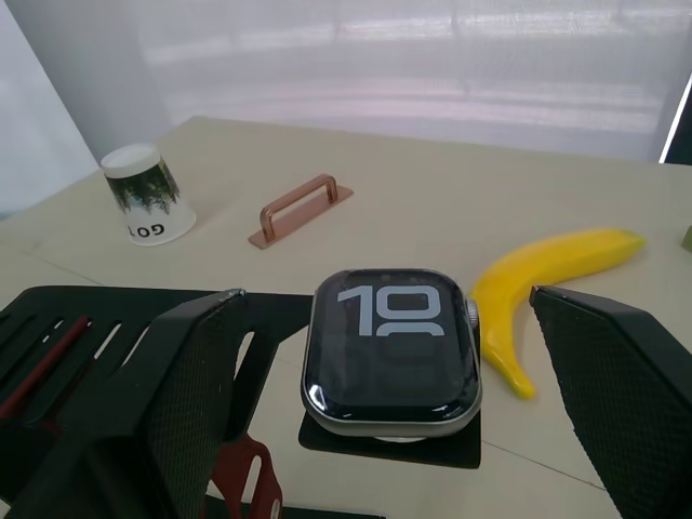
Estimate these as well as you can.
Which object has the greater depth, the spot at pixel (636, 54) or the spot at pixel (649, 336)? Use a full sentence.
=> Between the spot at pixel (649, 336) and the spot at pixel (636, 54), the one that lies farther from the camera is the spot at pixel (636, 54).
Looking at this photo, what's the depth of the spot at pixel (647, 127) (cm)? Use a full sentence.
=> Measured from the camera, the spot at pixel (647, 127) is 57.7 centimeters away.
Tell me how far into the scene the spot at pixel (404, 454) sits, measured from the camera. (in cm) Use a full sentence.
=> Measured from the camera, the spot at pixel (404, 454) is 8.7 centimeters away.
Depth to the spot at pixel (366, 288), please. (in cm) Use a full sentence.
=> The spot at pixel (366, 288) appears at a camera distance of 10.3 centimeters.
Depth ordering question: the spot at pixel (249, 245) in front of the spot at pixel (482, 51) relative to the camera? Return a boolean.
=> True
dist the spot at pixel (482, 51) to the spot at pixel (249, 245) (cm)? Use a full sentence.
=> Taking depth into account, the spot at pixel (482, 51) and the spot at pixel (249, 245) are 44.9 centimeters apart.
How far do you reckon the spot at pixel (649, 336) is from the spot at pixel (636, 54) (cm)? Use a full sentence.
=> The distance of the spot at pixel (649, 336) from the spot at pixel (636, 54) is about 62.6 centimeters.
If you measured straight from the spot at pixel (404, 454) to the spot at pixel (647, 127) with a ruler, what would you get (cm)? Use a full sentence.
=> Going straight from the spot at pixel (404, 454) to the spot at pixel (647, 127) covers 66.7 centimeters.
